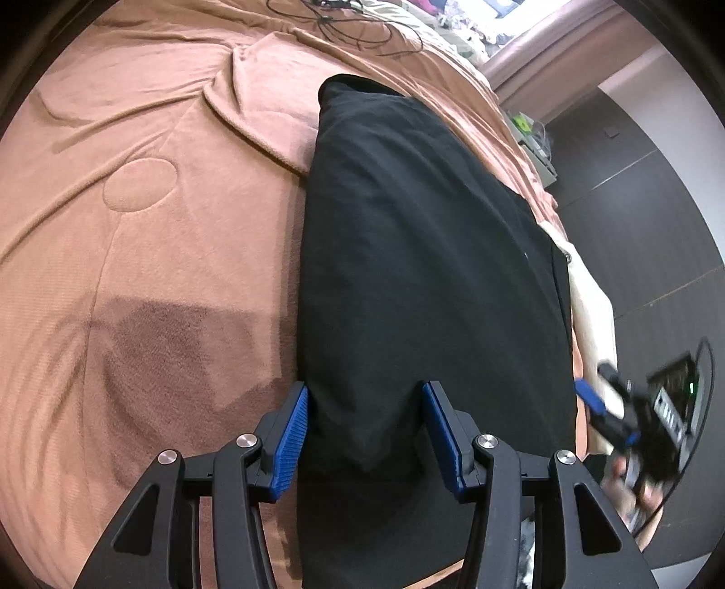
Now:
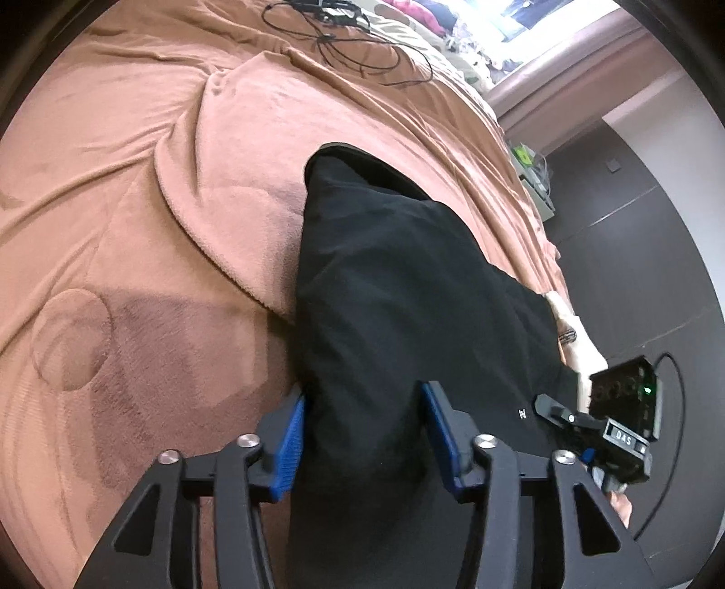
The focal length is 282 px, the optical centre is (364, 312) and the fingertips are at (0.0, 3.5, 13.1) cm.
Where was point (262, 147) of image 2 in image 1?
[286, 92]
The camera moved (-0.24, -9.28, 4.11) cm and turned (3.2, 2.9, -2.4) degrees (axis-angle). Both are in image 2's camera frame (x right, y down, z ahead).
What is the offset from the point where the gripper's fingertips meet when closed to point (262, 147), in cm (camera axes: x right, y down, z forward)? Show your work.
Same point in image 1: (286, 92)
Lens distortion: too large to triangulate
Estimated depth ~ 19.1 cm
Right of the camera ~ -8.3 cm
Down from the camera ~ -13.6 cm
Offset = (right, down, depth) - fingertips = (-8.3, -13.6, 19.1) - (0.0, 3.5, 13.1) = (-8.3, -17.1, 6.0) cm
Between the fingers? no
